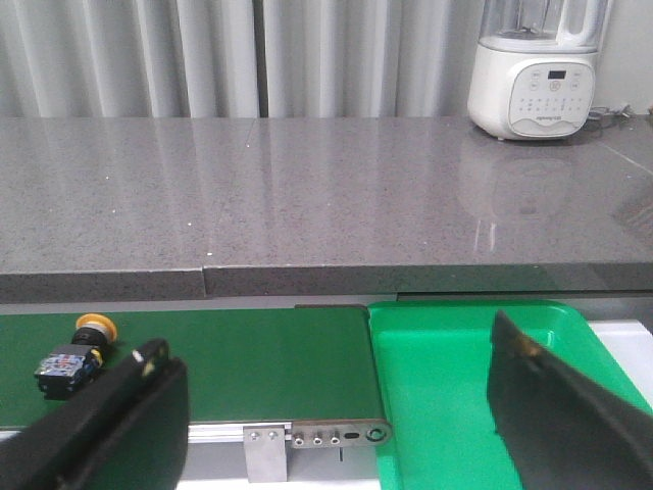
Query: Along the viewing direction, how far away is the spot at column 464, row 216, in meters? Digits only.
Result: 0.687
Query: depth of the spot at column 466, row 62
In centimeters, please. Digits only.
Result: 111.7
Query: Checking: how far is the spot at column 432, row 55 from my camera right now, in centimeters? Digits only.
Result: 110.2
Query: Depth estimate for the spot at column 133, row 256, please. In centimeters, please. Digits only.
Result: 58.8
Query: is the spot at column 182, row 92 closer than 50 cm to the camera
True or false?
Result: False
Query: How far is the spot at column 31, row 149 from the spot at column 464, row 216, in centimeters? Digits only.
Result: 77.9
